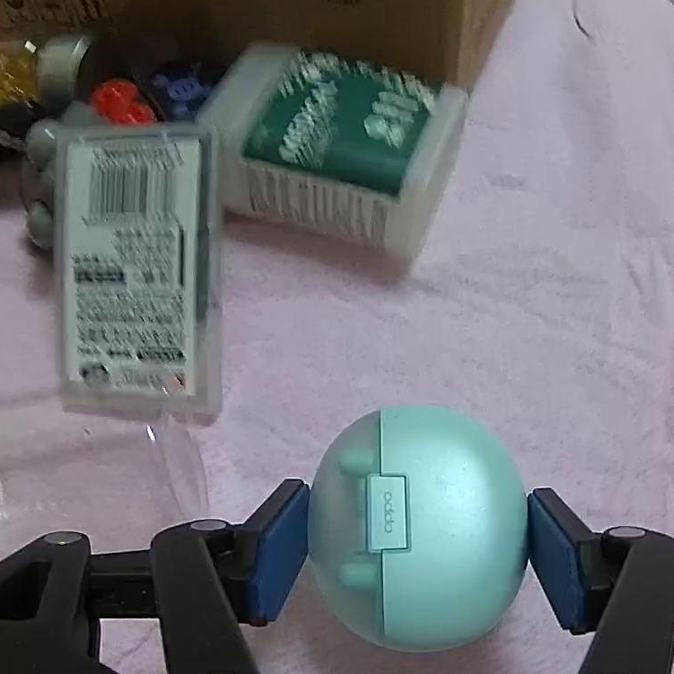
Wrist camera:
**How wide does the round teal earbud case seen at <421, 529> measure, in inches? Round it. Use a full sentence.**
The width of the round teal earbud case seen at <421, 529> is 2 in.

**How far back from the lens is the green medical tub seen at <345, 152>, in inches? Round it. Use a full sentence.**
The z-distance from the camera to the green medical tub seen at <345, 152> is 8 in.

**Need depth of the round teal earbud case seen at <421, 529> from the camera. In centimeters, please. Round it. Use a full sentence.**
From where the picture was taken, the round teal earbud case seen at <421, 529> is about 13 cm away.

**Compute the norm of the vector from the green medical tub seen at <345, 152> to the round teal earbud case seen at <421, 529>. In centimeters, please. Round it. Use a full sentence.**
The estimated distance from the round teal earbud case seen at <421, 529> to the green medical tub seen at <345, 152> is 12 cm.

